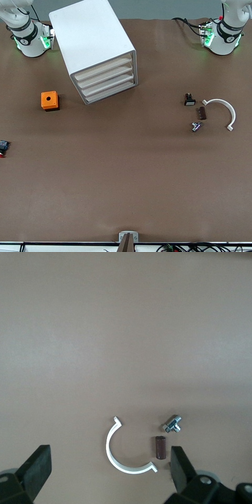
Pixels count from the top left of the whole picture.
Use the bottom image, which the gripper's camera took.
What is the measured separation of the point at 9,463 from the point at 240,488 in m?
0.666

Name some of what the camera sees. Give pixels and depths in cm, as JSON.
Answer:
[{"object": "block", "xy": [161, 447], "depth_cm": 58.0}, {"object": "fitting", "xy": [172, 424], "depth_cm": 58.6}, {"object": "clip", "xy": [116, 463], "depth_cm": 59.0}]

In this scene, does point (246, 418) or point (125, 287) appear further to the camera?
point (246, 418)

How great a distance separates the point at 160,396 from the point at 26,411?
38.9 centimetres

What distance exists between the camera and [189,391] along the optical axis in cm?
60.2

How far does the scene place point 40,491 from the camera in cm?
59.8

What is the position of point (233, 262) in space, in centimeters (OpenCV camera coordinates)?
(31.1, -33.2, 59.0)

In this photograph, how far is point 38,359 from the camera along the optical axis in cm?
57.7

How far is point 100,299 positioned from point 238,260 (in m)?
0.411

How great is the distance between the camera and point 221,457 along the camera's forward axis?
61.9cm

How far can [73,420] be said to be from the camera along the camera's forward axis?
1.939 feet

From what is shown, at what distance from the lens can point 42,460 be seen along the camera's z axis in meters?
0.135

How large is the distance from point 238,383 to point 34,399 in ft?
1.976

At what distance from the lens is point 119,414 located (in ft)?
1.957

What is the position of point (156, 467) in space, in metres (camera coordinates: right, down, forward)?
(0.093, 0.271, 0.610)

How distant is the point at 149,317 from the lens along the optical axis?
58.5 centimetres
